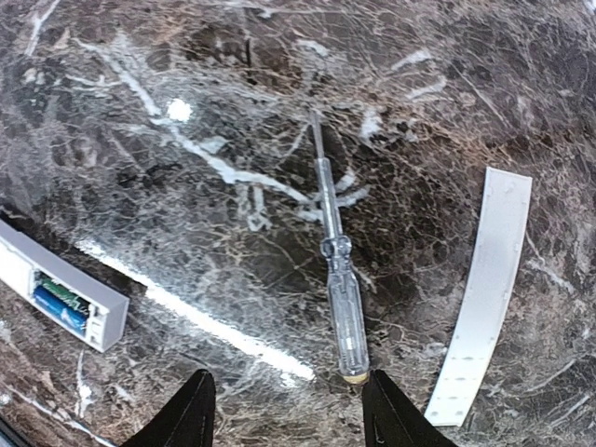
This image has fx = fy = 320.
Prompt: You're trying to reach the screwdriver seen at (342, 288). Move left or right?
Response: right

Prompt: How much left-right adjustment before the fingers are lined up with the green battery seen at (71, 300)? Use cm. A rough figure will do.
Response: left 12 cm

